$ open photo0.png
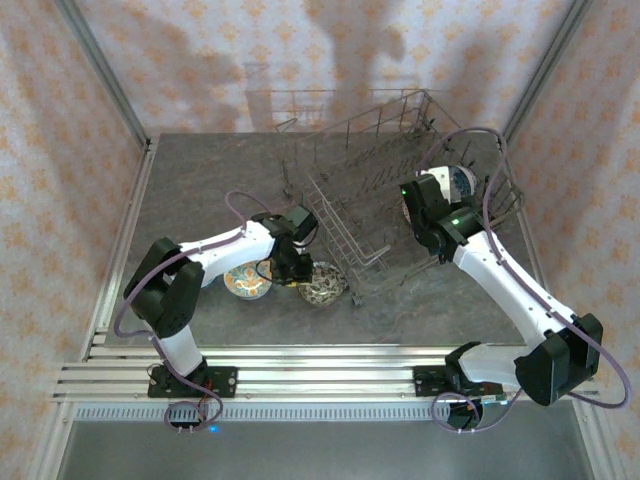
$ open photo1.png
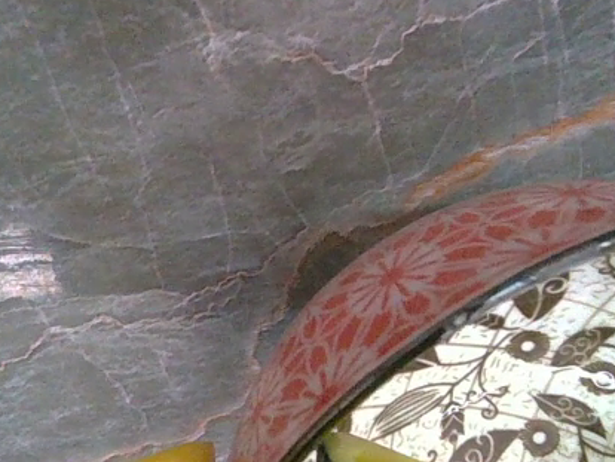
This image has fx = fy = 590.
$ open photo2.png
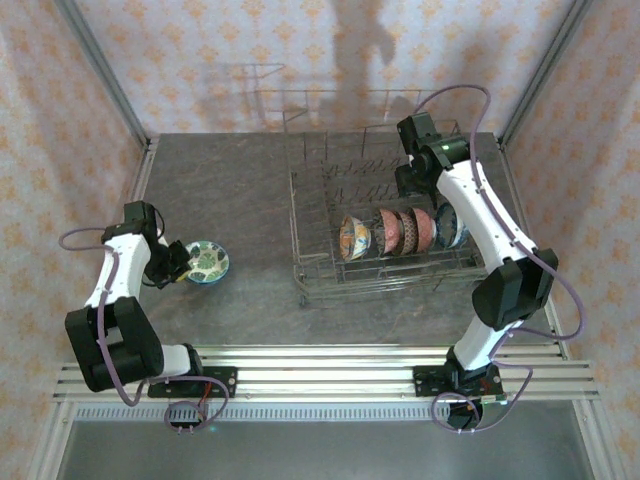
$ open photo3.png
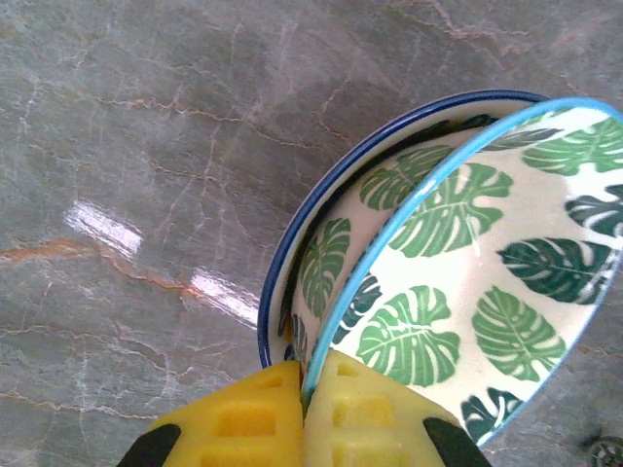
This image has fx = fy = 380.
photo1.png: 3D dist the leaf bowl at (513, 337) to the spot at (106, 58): 10.6 cm
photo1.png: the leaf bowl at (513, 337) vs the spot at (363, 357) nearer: the spot at (363, 357)
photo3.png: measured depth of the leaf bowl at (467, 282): 15.5 cm
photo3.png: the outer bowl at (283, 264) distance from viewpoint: 9.9 cm
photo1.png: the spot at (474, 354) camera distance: 13.7 cm
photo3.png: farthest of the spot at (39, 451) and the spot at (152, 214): the spot at (39, 451)
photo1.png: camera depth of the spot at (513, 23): 11.0 cm
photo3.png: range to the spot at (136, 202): 14.2 cm
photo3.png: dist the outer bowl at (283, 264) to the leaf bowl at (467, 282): 9.1 cm
